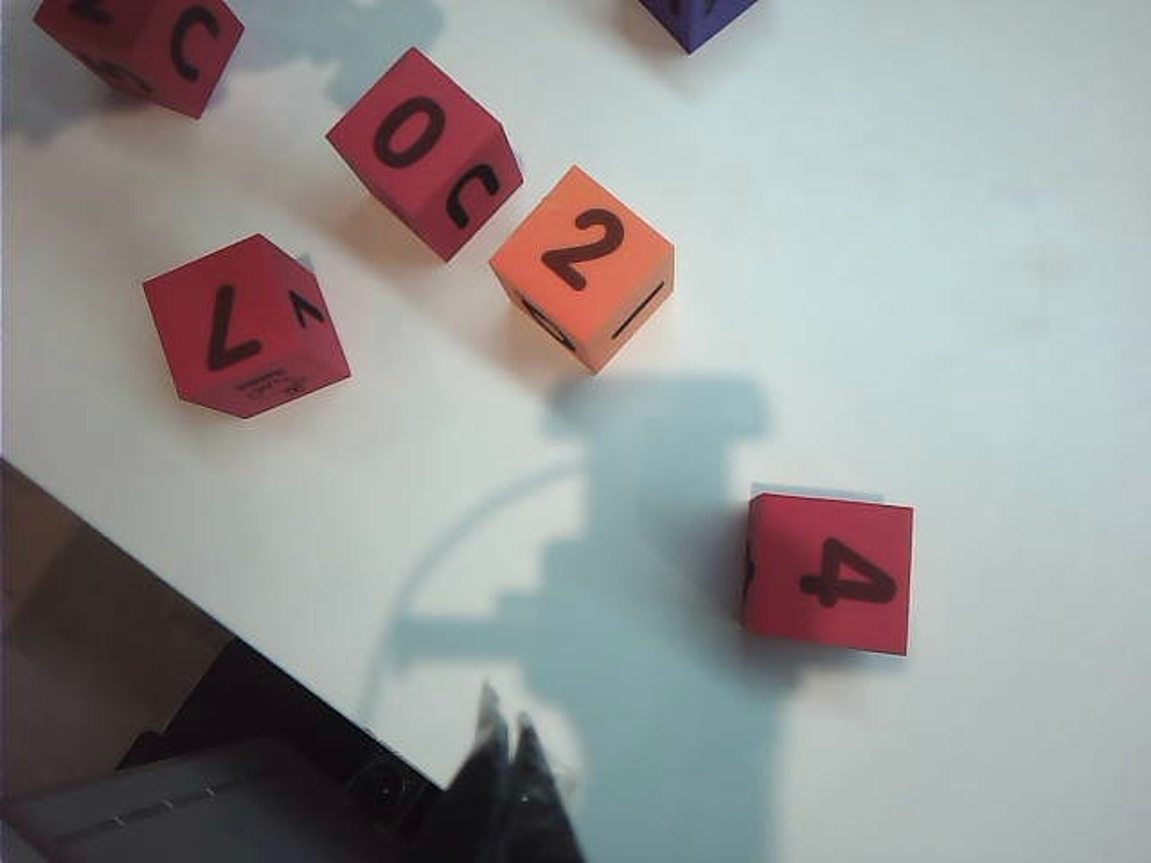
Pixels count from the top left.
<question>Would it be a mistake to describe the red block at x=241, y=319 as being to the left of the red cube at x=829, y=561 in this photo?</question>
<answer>no</answer>
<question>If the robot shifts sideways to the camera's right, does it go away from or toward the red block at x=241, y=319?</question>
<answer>away from</answer>
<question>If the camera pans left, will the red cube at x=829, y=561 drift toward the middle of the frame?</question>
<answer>no</answer>
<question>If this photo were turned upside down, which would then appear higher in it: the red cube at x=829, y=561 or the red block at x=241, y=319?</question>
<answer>the red cube</answer>
